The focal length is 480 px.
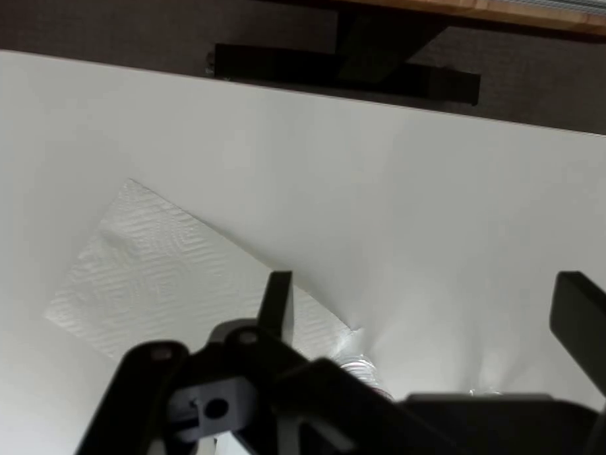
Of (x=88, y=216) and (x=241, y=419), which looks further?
(x=88, y=216)

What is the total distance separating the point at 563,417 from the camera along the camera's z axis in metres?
0.09

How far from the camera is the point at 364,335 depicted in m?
0.50

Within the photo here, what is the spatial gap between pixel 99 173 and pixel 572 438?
465mm

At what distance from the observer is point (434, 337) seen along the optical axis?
19.78 inches

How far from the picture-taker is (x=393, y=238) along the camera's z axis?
49.4 cm

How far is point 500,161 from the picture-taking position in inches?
19.58

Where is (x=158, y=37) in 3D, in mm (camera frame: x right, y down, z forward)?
(-352, -464, 1214)

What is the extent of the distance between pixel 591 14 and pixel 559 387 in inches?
16.54

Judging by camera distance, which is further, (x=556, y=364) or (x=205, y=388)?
(x=556, y=364)

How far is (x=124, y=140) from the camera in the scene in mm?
472

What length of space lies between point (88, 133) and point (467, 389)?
0.46m

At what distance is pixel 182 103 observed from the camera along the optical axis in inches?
18.67

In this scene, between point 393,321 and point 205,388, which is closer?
point 205,388

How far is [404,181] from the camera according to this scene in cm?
49.2

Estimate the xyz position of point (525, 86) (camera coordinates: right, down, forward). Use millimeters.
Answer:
(624, -394, 1328)

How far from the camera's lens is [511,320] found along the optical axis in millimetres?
506

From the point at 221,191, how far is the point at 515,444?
42.1cm

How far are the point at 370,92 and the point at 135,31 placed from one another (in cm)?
59.8

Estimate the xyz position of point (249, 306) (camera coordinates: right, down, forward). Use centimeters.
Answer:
(-5.3, 7.9, 48.7)

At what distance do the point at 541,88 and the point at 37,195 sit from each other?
1.31 metres
